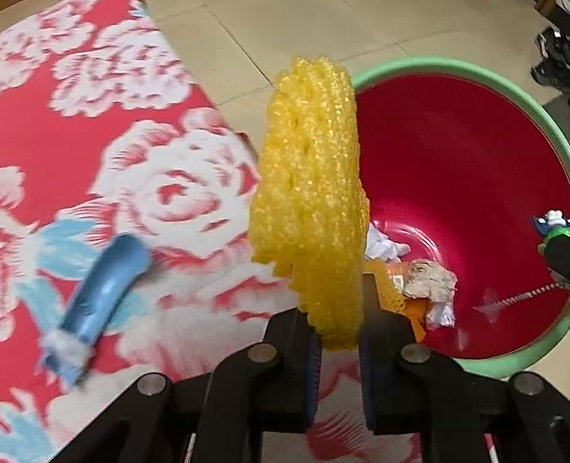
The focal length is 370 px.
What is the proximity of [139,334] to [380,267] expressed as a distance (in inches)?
11.61

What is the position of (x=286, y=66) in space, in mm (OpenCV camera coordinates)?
(-7, -485, 1002)

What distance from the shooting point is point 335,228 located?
7.8 cm

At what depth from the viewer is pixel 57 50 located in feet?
0.715

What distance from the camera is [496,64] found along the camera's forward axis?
1130 mm

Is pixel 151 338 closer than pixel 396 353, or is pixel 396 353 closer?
pixel 396 353

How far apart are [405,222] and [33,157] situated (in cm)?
42.3

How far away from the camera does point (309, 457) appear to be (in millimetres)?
127

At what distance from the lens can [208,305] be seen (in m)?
0.153

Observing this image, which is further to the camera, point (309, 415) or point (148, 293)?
point (148, 293)

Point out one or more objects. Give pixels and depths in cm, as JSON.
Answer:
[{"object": "red bucket", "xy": [473, 177], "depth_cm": 34.7}]

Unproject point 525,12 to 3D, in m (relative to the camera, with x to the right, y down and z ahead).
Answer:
(1.315, -1.215, 1.425)

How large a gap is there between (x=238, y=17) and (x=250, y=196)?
117.4 cm

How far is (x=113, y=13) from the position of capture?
0.239 metres

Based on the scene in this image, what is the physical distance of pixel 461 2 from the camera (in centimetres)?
133.2

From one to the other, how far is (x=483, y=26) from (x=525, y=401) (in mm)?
1721

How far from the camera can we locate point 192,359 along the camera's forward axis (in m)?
0.142

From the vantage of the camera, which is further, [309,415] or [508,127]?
[508,127]
